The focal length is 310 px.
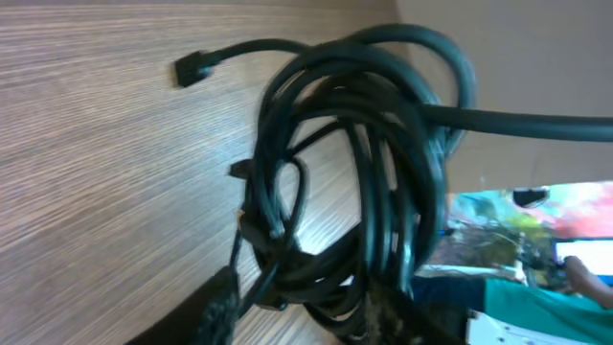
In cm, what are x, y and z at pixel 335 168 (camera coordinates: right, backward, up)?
(4.6, -50.5, 0.8)

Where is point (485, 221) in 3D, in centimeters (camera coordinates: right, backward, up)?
(135.4, -234.9, -37.1)

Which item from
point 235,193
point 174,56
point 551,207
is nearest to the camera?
point 174,56

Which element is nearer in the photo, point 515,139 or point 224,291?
point 224,291

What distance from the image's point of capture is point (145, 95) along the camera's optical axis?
0.286m

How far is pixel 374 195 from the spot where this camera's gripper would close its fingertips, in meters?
0.036

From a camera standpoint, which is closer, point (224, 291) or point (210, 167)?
point (224, 291)

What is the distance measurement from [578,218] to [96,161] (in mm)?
2596

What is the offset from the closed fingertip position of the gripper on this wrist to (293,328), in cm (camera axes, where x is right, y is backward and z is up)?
(-1.7, -30.3, -16.6)

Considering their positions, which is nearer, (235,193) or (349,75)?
(349,75)

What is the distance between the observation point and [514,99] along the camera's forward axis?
28.56 inches

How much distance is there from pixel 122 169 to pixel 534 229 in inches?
102.66

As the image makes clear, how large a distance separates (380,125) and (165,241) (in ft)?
0.839

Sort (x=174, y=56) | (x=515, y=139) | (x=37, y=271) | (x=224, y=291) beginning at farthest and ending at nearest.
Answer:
1. (x=515, y=139)
2. (x=174, y=56)
3. (x=37, y=271)
4. (x=224, y=291)

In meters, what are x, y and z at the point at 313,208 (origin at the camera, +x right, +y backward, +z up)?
(0.009, -0.454, -0.051)

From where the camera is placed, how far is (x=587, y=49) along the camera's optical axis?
62.6 centimetres

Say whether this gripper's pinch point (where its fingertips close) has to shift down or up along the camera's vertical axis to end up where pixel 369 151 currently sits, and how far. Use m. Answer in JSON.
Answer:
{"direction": "up", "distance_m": 0.041}

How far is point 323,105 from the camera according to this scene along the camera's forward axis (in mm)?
108

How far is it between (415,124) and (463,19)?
0.782m

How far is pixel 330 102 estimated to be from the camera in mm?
106

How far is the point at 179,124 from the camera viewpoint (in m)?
0.309

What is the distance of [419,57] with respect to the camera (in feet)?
2.580

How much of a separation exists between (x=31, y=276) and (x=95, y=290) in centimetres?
4.3

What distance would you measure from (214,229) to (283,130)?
23.7 cm

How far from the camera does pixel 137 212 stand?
0.271 meters

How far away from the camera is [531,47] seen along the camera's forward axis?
67.1cm

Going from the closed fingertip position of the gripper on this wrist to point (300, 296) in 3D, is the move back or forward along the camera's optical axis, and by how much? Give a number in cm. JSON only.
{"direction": "forward", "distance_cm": 2.1}
